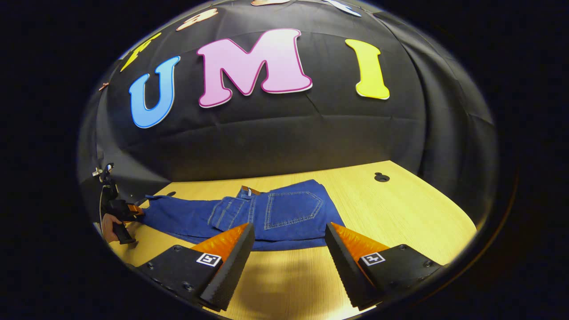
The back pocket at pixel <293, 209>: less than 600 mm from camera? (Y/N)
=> Y.
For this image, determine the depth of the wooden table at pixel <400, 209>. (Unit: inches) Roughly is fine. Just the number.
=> 10
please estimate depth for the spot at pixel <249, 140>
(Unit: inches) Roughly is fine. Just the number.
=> 17
